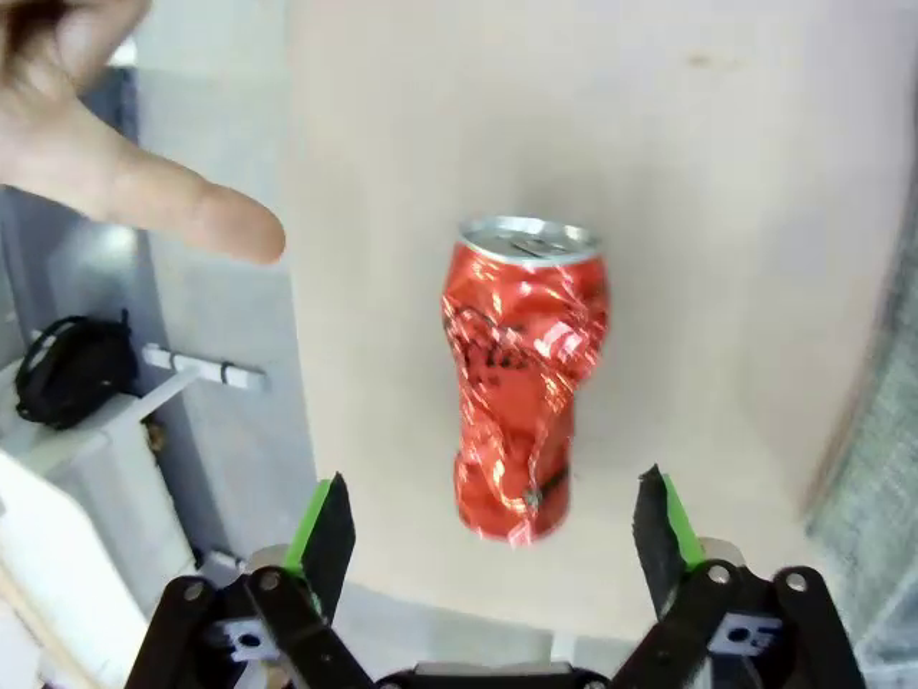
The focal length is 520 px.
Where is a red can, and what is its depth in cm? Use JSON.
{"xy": [527, 385], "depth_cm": 17.4}
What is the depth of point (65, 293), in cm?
165.7
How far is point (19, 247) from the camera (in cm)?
164.0
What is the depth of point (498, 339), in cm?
16.9
